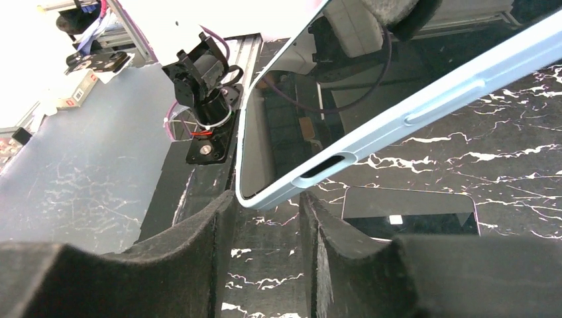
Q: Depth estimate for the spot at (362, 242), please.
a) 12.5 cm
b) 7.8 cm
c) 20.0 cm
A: b) 7.8 cm
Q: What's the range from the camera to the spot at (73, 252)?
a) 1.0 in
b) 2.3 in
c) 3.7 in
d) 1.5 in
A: d) 1.5 in
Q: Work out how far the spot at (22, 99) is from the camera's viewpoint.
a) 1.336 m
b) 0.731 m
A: b) 0.731 m
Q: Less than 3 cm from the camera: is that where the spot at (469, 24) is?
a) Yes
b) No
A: b) No
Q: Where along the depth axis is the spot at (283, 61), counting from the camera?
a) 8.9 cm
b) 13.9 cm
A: b) 13.9 cm
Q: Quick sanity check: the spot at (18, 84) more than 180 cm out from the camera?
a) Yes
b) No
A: b) No
